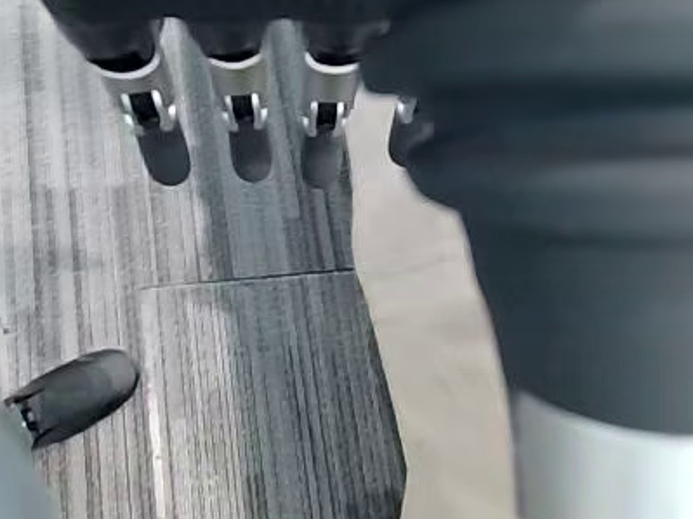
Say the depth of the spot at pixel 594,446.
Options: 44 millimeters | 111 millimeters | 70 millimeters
70 millimeters
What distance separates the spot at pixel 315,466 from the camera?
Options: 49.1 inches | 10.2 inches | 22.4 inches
22.4 inches
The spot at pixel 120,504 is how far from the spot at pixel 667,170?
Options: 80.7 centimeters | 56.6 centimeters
56.6 centimeters
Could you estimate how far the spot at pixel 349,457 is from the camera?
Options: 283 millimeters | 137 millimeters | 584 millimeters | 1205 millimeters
584 millimeters
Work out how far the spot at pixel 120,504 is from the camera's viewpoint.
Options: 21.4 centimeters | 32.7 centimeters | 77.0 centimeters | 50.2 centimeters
50.2 centimeters
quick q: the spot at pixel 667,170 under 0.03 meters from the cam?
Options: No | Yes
No
